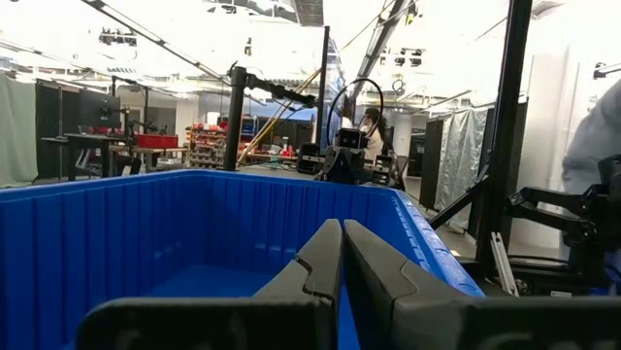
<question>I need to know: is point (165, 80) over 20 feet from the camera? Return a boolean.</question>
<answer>false</answer>
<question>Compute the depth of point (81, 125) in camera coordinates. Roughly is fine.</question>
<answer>13 feet</answer>
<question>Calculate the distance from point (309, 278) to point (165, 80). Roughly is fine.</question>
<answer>19 feet</answer>
